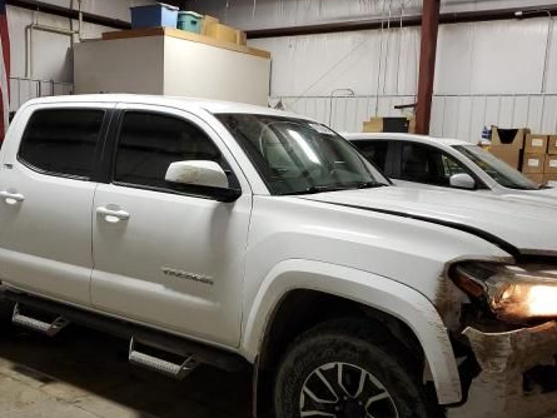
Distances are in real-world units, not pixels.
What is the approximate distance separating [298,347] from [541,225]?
3.63 ft

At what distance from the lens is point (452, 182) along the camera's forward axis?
5.65 metres

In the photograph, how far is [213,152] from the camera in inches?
119

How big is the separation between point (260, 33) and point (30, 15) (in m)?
4.34

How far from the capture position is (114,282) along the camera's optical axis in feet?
10.3

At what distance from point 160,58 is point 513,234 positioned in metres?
8.40

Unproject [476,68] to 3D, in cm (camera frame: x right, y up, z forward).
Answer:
(317, 225, 1012)

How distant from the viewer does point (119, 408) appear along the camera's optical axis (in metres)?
3.30

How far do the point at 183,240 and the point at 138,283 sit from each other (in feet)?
1.27

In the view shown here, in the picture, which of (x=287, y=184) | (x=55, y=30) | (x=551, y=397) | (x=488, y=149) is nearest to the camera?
(x=551, y=397)

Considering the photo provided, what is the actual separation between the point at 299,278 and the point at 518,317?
32.7 inches

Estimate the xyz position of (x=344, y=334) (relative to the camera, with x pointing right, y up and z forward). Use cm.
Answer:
(27, -51, 247)

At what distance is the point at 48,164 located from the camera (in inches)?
140

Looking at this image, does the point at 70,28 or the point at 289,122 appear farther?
the point at 70,28

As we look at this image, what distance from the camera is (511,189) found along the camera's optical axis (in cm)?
613

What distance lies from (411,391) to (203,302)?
3.38ft

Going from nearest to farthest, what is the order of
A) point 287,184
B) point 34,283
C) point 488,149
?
1. point 287,184
2. point 34,283
3. point 488,149

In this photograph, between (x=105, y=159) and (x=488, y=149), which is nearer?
(x=105, y=159)

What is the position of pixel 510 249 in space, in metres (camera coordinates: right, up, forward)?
(0.85, -0.15, 2.28)

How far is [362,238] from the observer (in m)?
2.41

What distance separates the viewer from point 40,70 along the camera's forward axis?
1099 cm

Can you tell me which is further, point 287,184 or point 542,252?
point 287,184

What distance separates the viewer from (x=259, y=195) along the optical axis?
2.76 meters
